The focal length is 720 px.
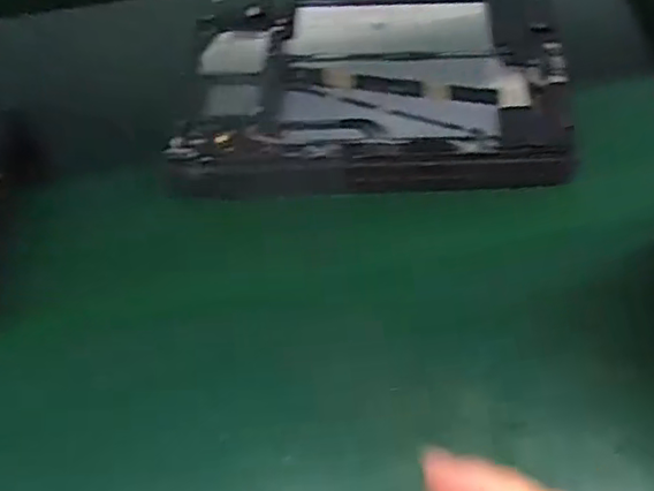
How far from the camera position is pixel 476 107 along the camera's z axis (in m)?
0.442

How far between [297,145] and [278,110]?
0.106ft

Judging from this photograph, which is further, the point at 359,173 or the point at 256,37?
the point at 256,37

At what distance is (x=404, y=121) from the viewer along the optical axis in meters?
0.442

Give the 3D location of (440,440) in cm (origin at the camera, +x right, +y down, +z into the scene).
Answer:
(5.6, 9.6, 35.0)

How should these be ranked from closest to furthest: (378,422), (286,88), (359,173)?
(378,422), (359,173), (286,88)

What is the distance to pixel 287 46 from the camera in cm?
49.6

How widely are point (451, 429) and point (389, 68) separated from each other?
24.0 cm

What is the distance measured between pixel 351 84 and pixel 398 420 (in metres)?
0.220

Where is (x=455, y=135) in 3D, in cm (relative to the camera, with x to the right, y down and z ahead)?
(7.8, -6.6, 43.2)

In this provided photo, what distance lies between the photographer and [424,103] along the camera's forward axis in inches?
17.72

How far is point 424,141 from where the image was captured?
1.415 ft

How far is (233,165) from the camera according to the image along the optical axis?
17.15 inches

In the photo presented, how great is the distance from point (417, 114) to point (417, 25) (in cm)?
8.6

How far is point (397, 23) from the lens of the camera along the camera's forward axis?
1.643ft

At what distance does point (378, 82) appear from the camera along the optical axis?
0.468 meters

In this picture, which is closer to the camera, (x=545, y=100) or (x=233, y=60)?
(x=545, y=100)

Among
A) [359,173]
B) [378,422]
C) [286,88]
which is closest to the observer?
[378,422]

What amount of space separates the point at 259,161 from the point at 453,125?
0.388 ft

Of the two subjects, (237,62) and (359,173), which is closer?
(359,173)

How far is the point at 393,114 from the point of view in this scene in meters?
0.447

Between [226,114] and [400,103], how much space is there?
10.7 centimetres

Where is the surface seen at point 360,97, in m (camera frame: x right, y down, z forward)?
(0.022, -0.093, 0.457)
